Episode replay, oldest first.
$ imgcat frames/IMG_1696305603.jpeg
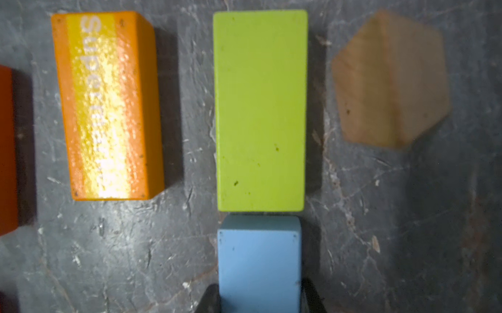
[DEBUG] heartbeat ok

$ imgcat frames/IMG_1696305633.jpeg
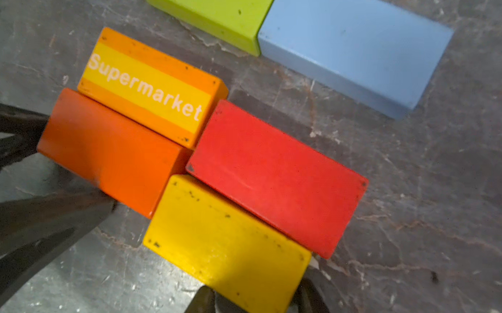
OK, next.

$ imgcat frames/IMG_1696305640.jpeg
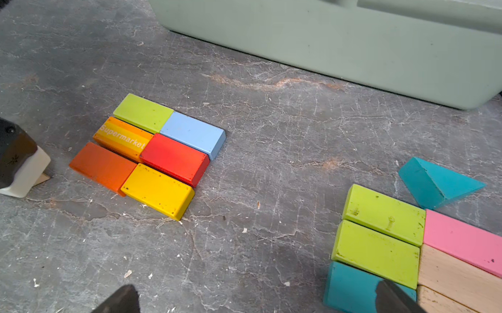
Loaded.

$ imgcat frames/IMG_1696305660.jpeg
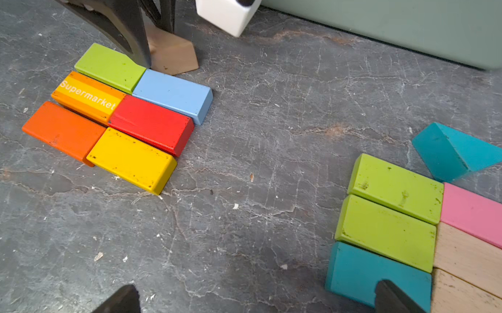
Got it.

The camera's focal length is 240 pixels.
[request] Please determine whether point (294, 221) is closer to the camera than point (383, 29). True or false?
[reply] true
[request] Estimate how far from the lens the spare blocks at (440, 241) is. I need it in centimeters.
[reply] approximately 15.8 centimetres
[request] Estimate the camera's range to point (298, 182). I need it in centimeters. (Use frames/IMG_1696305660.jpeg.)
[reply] approximately 19.1 centimetres
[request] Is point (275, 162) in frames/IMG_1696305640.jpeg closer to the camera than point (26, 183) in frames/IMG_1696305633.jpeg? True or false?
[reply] false
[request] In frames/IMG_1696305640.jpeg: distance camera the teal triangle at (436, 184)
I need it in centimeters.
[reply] approximately 19.5 centimetres
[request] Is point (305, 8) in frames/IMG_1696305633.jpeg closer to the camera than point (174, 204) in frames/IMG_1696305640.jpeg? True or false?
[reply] true
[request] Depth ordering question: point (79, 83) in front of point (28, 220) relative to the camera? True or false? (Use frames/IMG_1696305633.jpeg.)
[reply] false
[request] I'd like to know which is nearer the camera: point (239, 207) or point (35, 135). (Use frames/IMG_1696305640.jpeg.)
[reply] point (239, 207)
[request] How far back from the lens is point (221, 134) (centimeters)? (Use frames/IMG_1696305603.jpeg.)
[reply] approximately 8.0 centimetres
